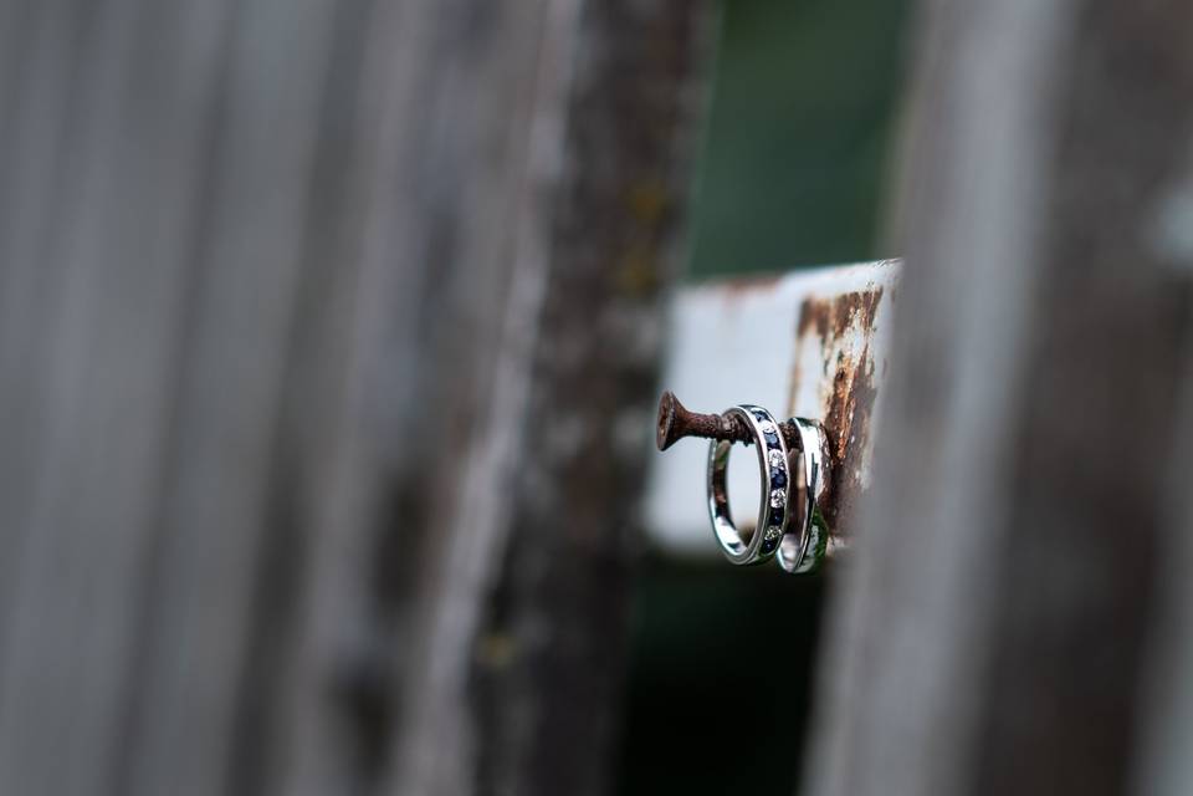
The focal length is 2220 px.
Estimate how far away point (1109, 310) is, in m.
0.245
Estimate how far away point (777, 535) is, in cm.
28.5
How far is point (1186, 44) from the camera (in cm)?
24.4
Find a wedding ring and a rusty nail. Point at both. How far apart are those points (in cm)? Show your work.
Wedding ring: at (769, 489), depth ≈ 28.1 cm
Rusty nail: at (702, 425), depth ≈ 29.3 cm
Difference across the image ≈ 1.1 cm
Depth difference = 29.3 - 28.1 = 1.2 cm
Distance = √(difference across the image² + depth difference²) = √(1.1² + 1.2²) = 1.6 cm
